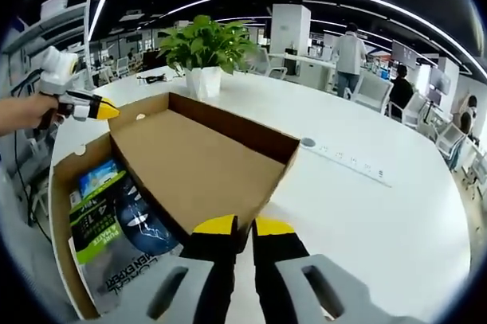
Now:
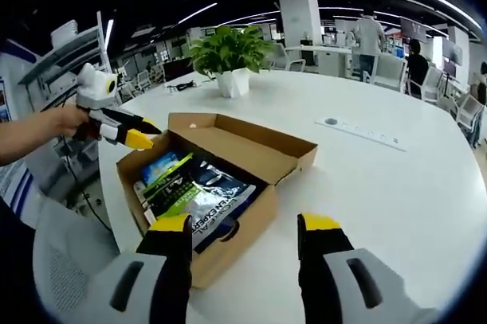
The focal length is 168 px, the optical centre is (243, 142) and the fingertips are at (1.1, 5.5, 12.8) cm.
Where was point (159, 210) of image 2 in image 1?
[79, 243]
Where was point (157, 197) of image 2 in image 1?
[78, 224]
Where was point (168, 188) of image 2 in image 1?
[90, 216]
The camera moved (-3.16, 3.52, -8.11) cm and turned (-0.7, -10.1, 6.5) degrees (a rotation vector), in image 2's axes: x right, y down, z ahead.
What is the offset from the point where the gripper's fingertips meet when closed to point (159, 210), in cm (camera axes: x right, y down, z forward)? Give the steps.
Match in image 1: (79, 243)
Lens distortion: too large to triangulate
Estimated depth ≈ 20.2 cm
Right of the camera ≈ -11.9 cm
Down from the camera ≈ 9.5 cm
Offset = (right, down, depth) - fingertips = (-11.9, 9.5, 20.2) - (1.1, 5.5, 12.8) = (-13.0, 4.0, 7.4) cm
Between the fingers? no
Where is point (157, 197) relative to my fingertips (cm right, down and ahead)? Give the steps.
Match in image 1: (78, 224)
Lens distortion: too large to triangulate
Estimated depth ≈ 22.5 cm
Right of the camera ≈ -13.3 cm
Down from the camera ≈ 8.3 cm
Offset = (right, down, depth) - fingertips = (-13.3, 8.3, 22.5) - (1.1, 5.5, 12.8) = (-14.4, 2.8, 9.7) cm
Between the fingers? no
